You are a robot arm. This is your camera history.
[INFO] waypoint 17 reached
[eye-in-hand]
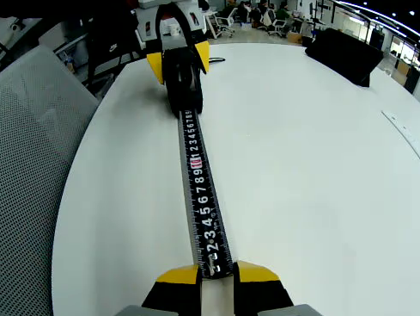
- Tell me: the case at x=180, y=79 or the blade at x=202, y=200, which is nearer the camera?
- The blade is in front.
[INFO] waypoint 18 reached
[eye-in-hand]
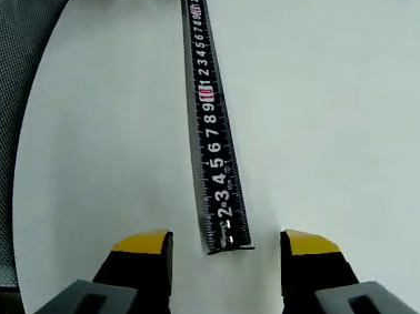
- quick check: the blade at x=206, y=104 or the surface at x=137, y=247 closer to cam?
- Pretty sure it's the surface at x=137, y=247.
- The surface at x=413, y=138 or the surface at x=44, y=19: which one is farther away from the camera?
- The surface at x=44, y=19 is deeper.
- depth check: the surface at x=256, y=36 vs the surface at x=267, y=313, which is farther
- The surface at x=256, y=36 is deeper.
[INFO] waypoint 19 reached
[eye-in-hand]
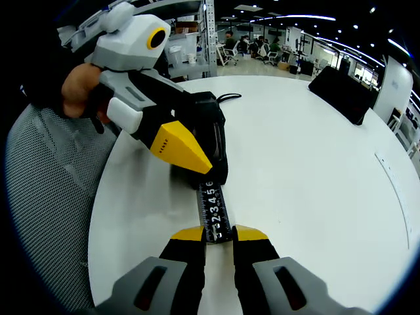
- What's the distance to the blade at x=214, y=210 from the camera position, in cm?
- Approximately 12.2 centimeters.
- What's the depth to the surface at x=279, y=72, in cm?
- Depth: 316.8 centimeters.
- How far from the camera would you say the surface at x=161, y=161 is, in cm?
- The surface at x=161, y=161 sits about 18.6 centimeters away.
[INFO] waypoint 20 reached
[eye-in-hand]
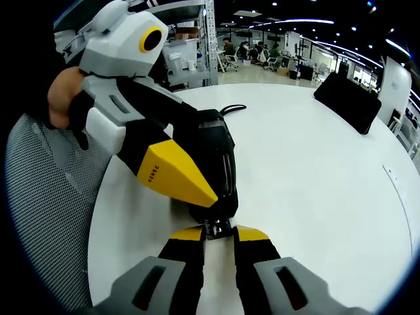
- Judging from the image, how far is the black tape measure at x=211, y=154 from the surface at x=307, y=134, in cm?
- The distance is about 22.1 centimeters.
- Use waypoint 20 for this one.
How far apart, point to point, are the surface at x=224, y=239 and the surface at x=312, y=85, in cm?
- Around 479.8 centimeters, point to point.
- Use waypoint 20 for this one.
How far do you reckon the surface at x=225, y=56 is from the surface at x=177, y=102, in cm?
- Just about 505.4 centimeters.
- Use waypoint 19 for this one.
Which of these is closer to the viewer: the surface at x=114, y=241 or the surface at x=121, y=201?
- Should be the surface at x=114, y=241.
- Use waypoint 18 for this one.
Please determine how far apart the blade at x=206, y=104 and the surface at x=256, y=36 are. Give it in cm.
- About 9.0 centimeters apart.
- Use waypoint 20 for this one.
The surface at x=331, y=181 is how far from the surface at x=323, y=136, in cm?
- Around 11.3 centimeters.
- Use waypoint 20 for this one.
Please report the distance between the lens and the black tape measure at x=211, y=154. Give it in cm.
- Around 9.0 centimeters.
